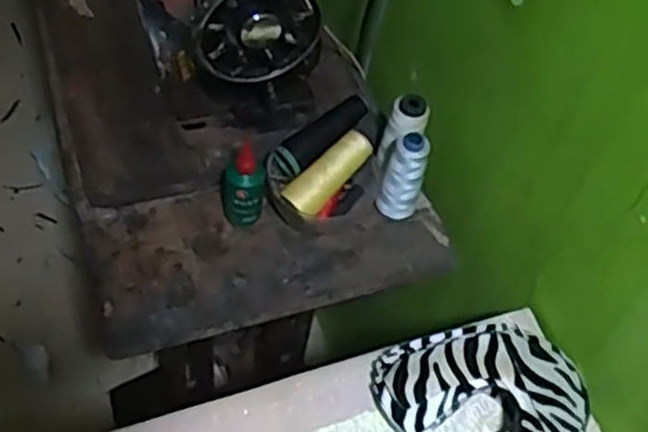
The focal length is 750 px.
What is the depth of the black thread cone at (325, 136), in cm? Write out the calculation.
Endpoints: (269, 173), (365, 102)
Real size ~ 13.0 cm
Size in the image = sqrt((365 - 269)**2 + (173 - 102)**2) = 119 px
Distance = focal length * real size / size in the image = 750 * 13.0 / 119 = 81.9 cm
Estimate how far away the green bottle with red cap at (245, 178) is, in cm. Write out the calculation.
Endpoints: (245, 140), (245, 227)
Real size ~ 9.1 cm
Size in the image = 227 - 140 = 87 px
Distance = focal length * real size / size in the image = 750 * 9.1 / 87 = 78.4 cm
